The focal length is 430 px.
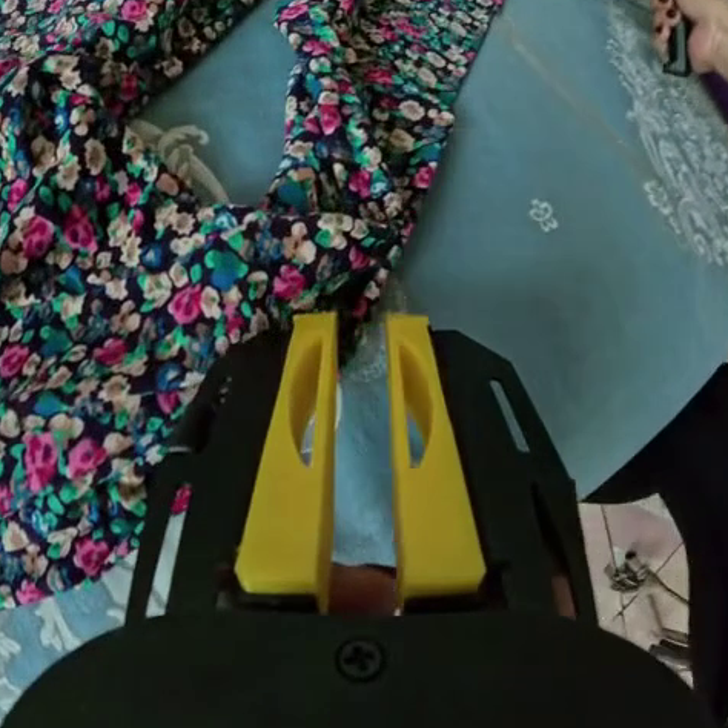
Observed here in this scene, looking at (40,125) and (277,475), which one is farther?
(40,125)

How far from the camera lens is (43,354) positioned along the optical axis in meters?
0.150

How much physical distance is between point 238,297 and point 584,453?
0.713 ft

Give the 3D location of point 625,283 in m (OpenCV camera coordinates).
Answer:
(0.195, -0.057, 0.283)

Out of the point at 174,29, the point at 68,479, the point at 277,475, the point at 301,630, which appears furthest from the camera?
the point at 174,29

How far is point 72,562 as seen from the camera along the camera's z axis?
0.143m

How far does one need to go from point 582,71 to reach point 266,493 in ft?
1.538

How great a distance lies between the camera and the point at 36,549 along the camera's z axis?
137 millimetres

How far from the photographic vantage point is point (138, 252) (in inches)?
6.49

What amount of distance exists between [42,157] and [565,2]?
55.7cm

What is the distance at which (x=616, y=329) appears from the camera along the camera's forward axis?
0.885ft

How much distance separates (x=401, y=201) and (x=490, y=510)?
18.0 cm

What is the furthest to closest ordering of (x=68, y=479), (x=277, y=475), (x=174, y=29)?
(x=174, y=29)
(x=68, y=479)
(x=277, y=475)

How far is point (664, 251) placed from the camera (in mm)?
313

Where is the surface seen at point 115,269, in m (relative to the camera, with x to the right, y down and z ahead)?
(-0.106, -0.039, 0.163)

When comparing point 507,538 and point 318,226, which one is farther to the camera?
point 318,226

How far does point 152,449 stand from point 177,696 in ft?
0.413

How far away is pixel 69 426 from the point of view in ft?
0.452

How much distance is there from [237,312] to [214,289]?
0.014m

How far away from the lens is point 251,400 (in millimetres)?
93

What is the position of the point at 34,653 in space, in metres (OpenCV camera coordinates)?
(-0.144, 0.131, 0.132)

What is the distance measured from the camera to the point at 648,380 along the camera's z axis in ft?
0.907

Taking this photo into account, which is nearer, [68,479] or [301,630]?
[301,630]
